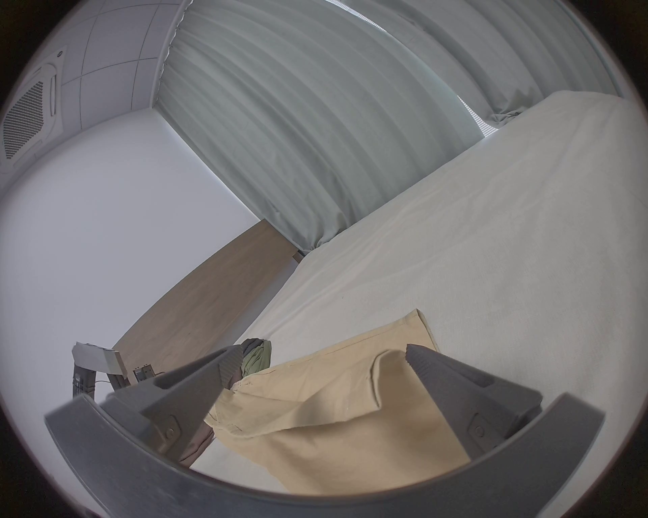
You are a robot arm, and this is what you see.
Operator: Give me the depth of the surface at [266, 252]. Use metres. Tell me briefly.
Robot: Estimated at 1.272 meters.
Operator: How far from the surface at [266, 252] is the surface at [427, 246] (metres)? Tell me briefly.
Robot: roughly 1.139 meters
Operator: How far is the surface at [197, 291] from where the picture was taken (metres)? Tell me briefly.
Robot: Around 0.885 meters.
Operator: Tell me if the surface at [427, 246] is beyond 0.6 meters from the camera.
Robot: no
